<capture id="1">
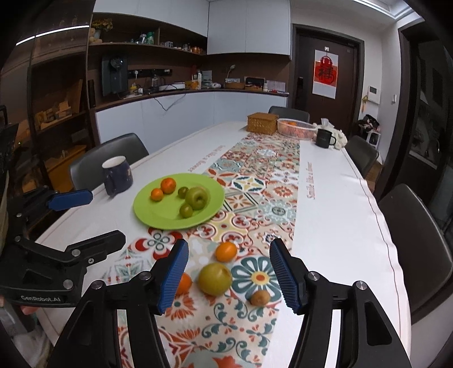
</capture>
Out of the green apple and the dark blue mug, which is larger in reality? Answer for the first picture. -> dark blue mug
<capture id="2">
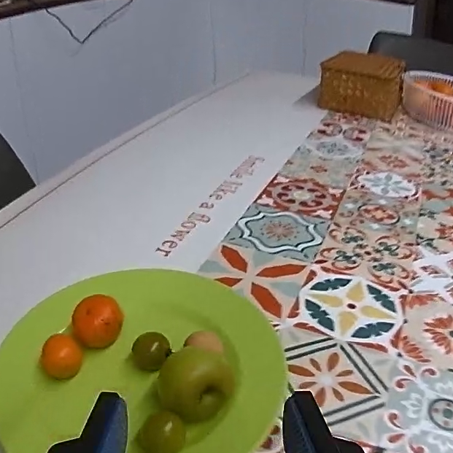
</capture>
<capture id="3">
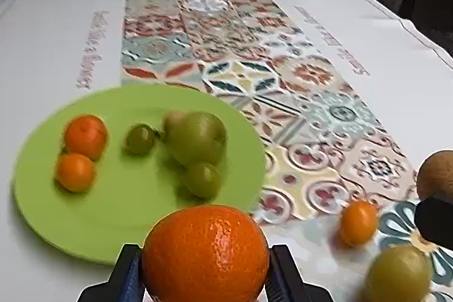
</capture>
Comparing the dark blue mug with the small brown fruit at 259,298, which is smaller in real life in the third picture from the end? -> small brown fruit
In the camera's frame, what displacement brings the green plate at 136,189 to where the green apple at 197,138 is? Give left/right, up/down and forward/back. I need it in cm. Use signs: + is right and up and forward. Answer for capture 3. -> (5.0, 4.2, -1.1)
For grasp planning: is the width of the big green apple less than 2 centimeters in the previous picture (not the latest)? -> No.
